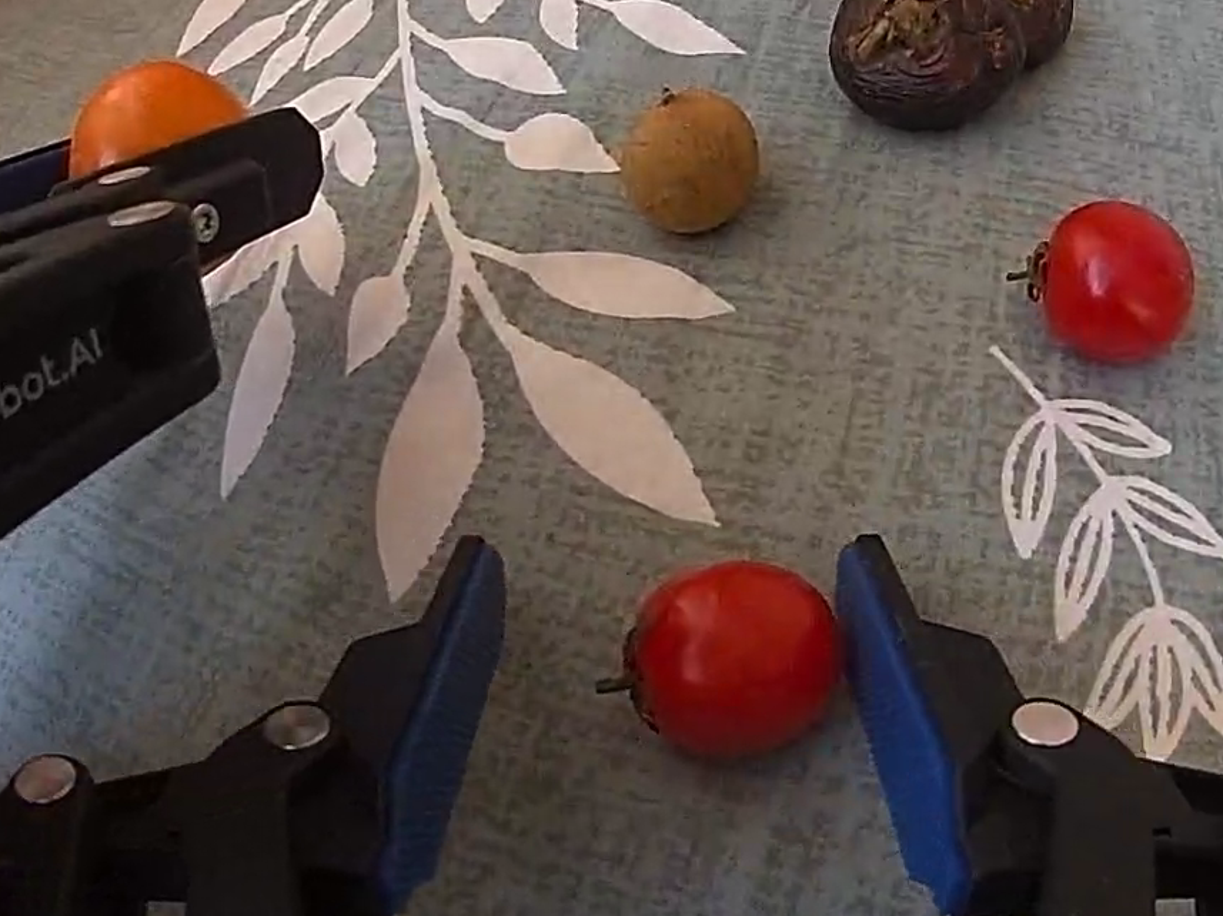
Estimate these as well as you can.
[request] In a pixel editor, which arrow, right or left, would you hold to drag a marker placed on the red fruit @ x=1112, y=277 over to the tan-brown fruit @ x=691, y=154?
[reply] left
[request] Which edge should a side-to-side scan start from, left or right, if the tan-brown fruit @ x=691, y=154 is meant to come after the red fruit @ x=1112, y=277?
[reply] right
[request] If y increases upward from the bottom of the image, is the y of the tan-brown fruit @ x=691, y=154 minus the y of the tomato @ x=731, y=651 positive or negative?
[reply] positive
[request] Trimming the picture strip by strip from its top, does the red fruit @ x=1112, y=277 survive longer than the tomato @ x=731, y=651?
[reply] no
